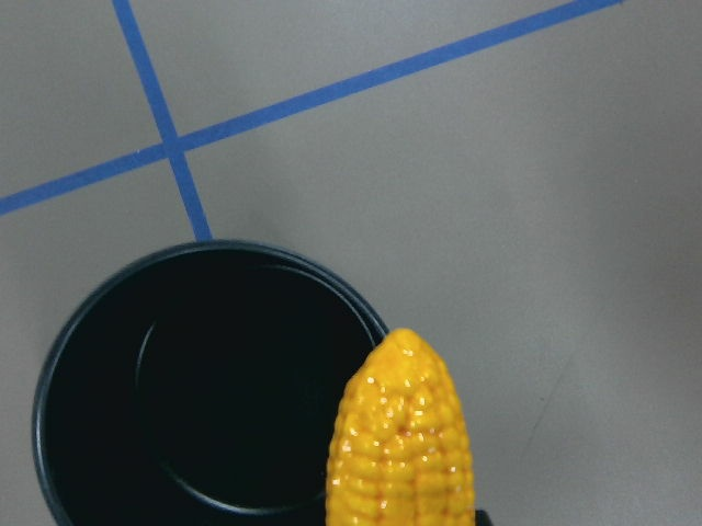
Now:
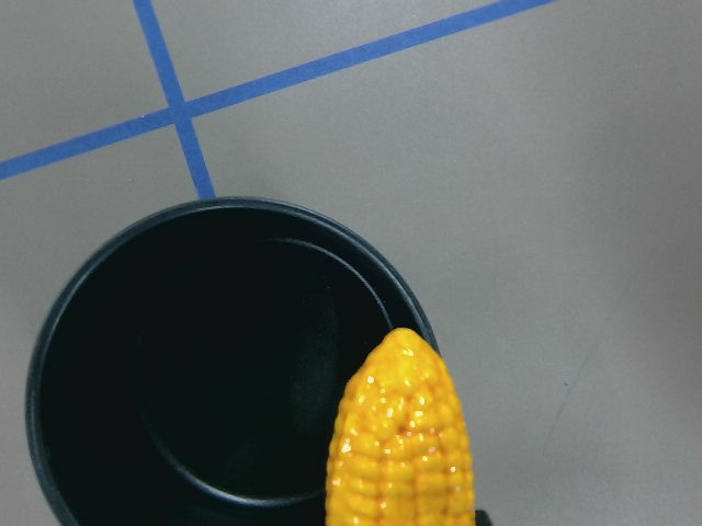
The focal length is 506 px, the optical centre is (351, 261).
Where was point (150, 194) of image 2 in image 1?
[147, 225]
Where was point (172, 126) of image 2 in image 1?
[166, 160]
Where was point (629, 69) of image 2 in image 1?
[600, 98]
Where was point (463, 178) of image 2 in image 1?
[443, 204]
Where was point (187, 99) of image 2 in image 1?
[179, 134]
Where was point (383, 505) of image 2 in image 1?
moved
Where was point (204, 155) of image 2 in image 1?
[197, 187]
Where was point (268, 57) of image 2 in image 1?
[256, 93]
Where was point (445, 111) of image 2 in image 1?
[425, 141]
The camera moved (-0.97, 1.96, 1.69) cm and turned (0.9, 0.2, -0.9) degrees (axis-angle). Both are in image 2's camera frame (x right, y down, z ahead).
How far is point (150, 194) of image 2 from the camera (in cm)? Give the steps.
In image 1: (147, 225)
Lens distortion: small
Without the rotation = (147, 225) rotated by (-0.9, -0.2, 0.9) degrees = (146, 230)
Disparity in y = 230 − 194 = 36 px
Pixels from centre = 230 − 261 = -31 px
Depth = (focal length × move down − pixels from centre × move ahead) / disparity = (506 × 1.96 − (-31) × 1.69) / 36 = (991.76 − (-52.39)) / 36 = 1044.15 / 36 = 29.0 cm
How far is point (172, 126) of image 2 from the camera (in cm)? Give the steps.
In image 1: (166, 160)
Lens distortion: small
Without the rotation = (166, 160) rotated by (-0.9, -0.2, 0.9) degrees = (166, 165)
Disparity in y = 165 − 126 = 39 px
Pixels from centre = 165 − 261 = -96 px
Depth = (focal length × move down − pixels from centre × move ahead) / disparity = (506 × 1.96 − (-96) × 1.69) / 39 = (991.76 − (-162.24)) / 39 = 1154 / 39 = 29.6 cm
